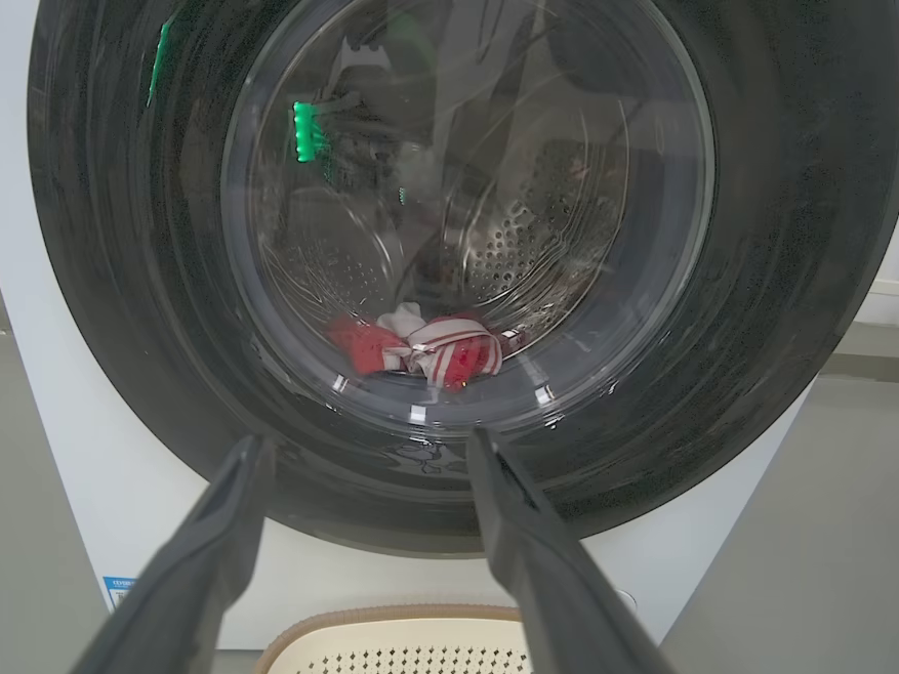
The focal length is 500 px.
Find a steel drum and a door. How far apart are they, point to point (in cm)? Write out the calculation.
Steel drum: at (513, 252), depth ≈ 37.2 cm
Door: at (798, 257), depth ≈ 26.9 cm
Difference across the image ≈ 13.4 cm
Depth difference = 37.2 - 26.9 = 10.3 cm
Distance = sqrt(difference across the image^2 + depth difference^2) = sqrt(13.4^2 + 10.3^2) = 16.9 cm
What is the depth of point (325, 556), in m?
0.42
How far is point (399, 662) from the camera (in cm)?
42.6
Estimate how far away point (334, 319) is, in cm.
38.9
